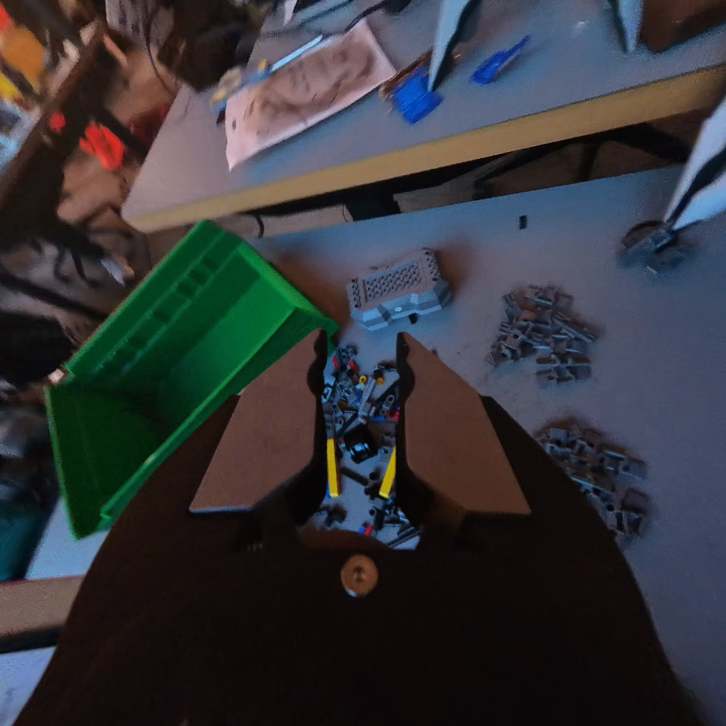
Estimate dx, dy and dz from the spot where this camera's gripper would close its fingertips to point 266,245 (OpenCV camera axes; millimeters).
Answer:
(-146, -164, 311)

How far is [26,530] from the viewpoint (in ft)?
4.242

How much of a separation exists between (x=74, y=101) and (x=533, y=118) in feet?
6.440

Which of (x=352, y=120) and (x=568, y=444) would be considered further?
(x=352, y=120)

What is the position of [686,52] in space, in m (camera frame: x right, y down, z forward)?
(0.238, -0.228, 0.224)

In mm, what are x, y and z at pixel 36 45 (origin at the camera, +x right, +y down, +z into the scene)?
(-1475, -1436, 1376)

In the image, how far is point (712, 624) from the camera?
18.4 cm

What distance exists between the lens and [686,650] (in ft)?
0.605

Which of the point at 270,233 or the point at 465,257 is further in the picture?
the point at 270,233

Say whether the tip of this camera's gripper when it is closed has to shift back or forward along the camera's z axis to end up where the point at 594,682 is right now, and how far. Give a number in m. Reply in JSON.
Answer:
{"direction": "back", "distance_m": 0.113}

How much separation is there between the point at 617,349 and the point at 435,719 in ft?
0.971

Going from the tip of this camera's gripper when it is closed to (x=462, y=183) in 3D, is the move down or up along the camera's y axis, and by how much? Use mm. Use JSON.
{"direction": "up", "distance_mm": 695}

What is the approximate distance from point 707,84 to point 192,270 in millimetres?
500

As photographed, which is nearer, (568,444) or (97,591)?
(97,591)

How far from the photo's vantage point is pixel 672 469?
0.700ft

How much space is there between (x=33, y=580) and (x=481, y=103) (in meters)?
0.545

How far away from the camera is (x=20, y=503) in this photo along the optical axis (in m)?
1.397

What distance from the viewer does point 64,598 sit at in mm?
238

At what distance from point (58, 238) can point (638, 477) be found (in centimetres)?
241.9

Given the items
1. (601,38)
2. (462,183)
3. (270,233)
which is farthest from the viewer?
(270,233)

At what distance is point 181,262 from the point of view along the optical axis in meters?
0.372

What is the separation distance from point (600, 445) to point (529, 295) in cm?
14.0

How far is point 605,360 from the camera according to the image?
0.249m

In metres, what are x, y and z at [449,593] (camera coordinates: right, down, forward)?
(0.014, 0.036, 0.048)

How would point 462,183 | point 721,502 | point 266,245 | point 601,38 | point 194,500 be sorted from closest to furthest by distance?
point 194,500 → point 721,502 → point 601,38 → point 266,245 → point 462,183

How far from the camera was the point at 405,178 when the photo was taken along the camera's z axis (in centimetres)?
36.1

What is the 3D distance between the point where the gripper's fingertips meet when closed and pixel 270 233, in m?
1.330
